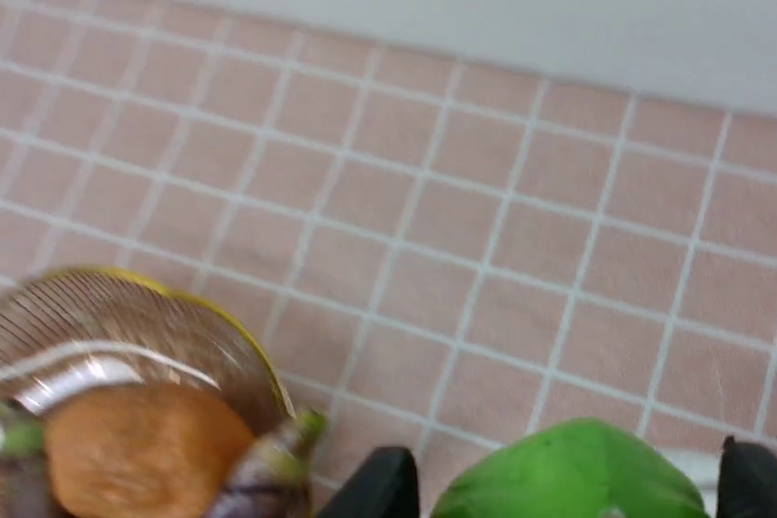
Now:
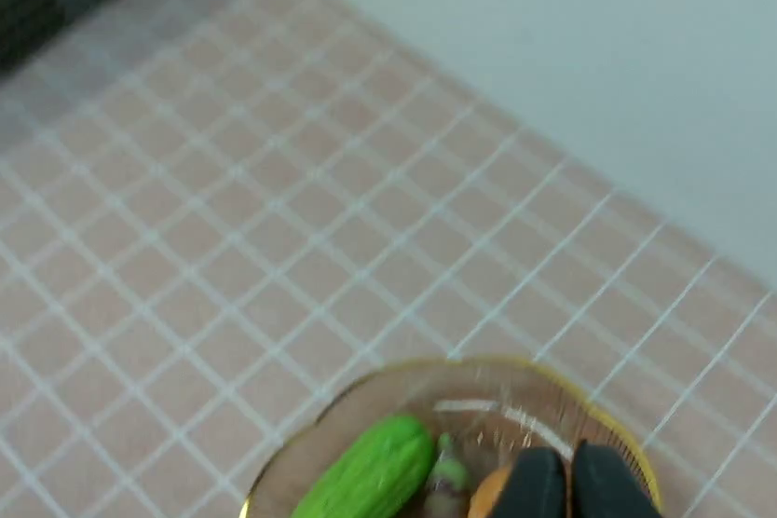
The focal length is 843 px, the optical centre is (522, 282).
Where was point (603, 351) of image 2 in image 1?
[202, 209]
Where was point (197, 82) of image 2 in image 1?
out of view
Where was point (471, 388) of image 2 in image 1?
[41, 327]
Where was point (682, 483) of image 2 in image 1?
[336, 330]
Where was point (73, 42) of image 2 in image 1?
out of view
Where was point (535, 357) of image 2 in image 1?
[123, 255]
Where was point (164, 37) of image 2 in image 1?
out of view
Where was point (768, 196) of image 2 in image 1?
out of view
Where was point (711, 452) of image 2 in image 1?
[361, 277]
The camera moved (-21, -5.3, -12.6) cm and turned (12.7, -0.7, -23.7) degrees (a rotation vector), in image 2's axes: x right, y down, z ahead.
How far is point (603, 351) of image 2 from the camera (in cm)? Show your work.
Same point in image 1: (202, 209)
Lens distortion: small
Without the rotation = (202, 209) rotated by (-12.7, 0.7, 23.7) degrees = (235, 272)
Disparity in x = 235 - 603 = -368 px
Pixels from centre = 235 - 522 = -287 px
Depth = (focal length * move right - pixels from centre * move ahead) / disparity = (843 * (-21) - (-287) * (-12.6)) / (-368) = (-17703 - 3616.2) / (-368) = -21319.2 / (-368) = 57.9 cm
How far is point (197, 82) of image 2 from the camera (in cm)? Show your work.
Same point in image 1: out of view, so can't triangulate
Estimated depth: about 69.9 cm
